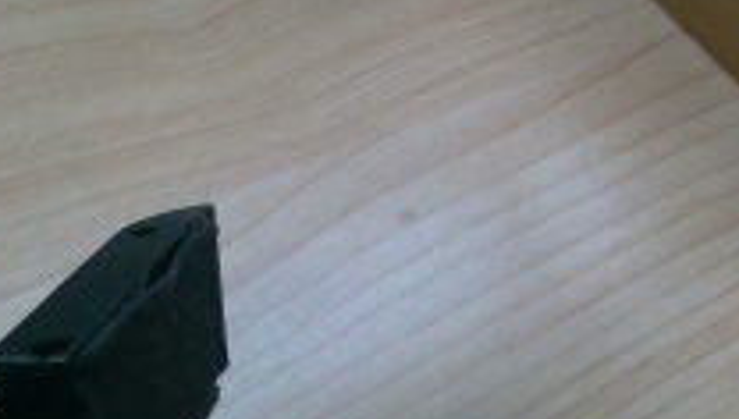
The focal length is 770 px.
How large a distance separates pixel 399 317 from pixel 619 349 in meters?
0.044

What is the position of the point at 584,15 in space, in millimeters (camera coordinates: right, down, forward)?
(57, -51, 200)

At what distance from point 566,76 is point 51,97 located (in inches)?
4.69

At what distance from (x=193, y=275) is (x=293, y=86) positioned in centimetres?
10.3

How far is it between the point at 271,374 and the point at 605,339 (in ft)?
0.213

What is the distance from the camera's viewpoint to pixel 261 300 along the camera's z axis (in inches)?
5.92

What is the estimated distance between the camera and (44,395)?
6.3cm

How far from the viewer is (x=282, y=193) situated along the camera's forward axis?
16.4cm

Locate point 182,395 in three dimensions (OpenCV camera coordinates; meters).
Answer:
(-0.019, 0.019, 0.080)

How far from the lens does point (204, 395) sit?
0.279 feet

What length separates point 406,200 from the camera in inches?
6.49

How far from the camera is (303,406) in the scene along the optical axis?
0.139m

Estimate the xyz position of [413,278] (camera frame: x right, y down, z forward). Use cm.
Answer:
(0.9, 1.4, 15.5)

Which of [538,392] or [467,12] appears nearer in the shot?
[538,392]

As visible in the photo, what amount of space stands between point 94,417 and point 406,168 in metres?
0.113

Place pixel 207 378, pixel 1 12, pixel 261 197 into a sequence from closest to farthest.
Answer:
1. pixel 207 378
2. pixel 261 197
3. pixel 1 12

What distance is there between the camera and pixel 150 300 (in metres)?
0.074

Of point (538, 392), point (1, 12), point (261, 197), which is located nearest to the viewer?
point (538, 392)

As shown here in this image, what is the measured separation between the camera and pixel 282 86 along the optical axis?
0.588 ft

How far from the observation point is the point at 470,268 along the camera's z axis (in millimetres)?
157

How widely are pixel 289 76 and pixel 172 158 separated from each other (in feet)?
0.111

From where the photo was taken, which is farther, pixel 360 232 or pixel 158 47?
pixel 158 47
